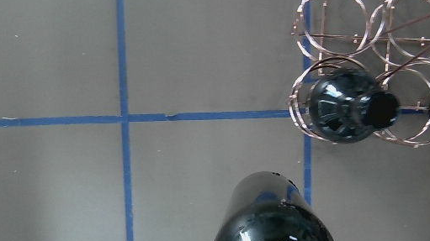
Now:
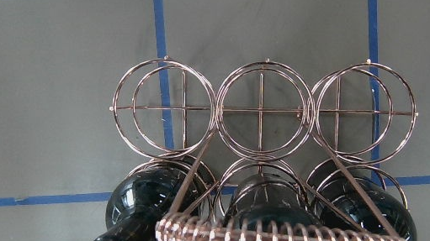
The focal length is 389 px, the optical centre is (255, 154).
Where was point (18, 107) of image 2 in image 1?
[176, 31]
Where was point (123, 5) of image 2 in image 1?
out of view
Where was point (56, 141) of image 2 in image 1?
[207, 63]
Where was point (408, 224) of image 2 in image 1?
out of view
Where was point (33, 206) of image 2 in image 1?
[181, 122]
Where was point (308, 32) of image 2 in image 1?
out of view
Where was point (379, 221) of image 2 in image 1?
out of view
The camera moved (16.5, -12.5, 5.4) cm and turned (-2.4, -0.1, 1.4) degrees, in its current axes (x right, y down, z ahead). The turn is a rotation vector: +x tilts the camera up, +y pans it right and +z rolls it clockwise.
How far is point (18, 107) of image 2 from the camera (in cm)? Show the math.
Same point in image 1: (176, 31)
Lens distortion: small
Corrected for the turn = (176, 31) rotated by (2.4, 0.1, -1.4) degrees = (172, 15)
Shift in x = 172 - 18 = 154 px
Pixels from centre = 172 - 255 = -83 px
Depth = (focal length · move right - pixels from centre · move ahead) / shift = (389 · 16.5 - (-83) · 5.4) / 154 = (6418.5 - (-448.2)) / 154 = 6866.7 / 154 = 44.6 cm
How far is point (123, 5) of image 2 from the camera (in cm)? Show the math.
Same point in image 1: out of view, so can't triangulate
Depth ≈ 42.7 cm
